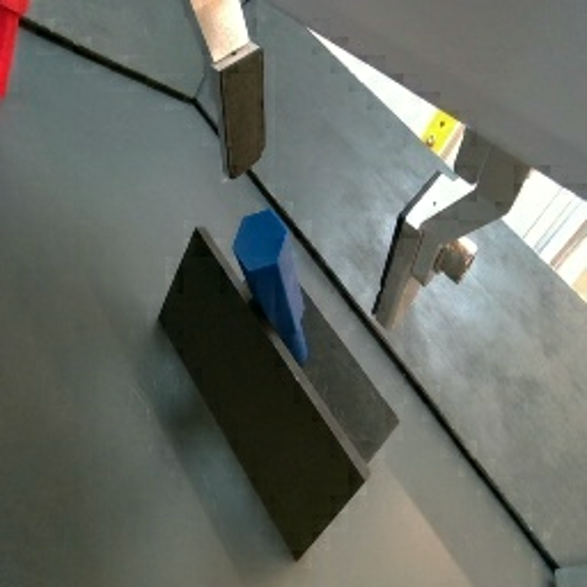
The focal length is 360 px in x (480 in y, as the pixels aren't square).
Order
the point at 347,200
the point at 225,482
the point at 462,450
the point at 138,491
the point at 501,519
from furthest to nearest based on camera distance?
the point at 347,200 > the point at 462,450 > the point at 501,519 > the point at 225,482 > the point at 138,491

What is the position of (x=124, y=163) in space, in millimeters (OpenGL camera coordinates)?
(-128, 79, -283)

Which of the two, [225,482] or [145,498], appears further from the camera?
[225,482]

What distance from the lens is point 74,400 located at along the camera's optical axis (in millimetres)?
144

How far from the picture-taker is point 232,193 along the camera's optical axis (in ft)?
1.26

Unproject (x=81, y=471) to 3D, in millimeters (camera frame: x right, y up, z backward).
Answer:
(-75, -48, -130)

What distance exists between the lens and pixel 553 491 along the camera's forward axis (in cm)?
32.3

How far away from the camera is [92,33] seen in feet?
1.19

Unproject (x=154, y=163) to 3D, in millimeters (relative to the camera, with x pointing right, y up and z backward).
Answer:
(-116, 87, -315)

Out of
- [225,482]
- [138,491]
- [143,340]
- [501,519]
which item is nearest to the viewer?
[138,491]

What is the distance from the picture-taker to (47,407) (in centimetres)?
13.6

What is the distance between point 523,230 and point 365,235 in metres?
0.23

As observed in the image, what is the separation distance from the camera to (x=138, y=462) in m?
0.14

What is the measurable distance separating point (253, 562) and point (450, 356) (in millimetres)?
285

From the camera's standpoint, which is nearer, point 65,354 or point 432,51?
point 432,51

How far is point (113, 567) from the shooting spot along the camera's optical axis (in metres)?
0.12

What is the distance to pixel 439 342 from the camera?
1.217 feet

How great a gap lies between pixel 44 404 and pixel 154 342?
59mm

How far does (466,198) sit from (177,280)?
145mm

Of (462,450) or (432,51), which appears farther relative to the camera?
(462,450)

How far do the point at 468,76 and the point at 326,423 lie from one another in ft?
0.36

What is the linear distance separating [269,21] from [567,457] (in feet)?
1.81

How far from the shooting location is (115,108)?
0.34m
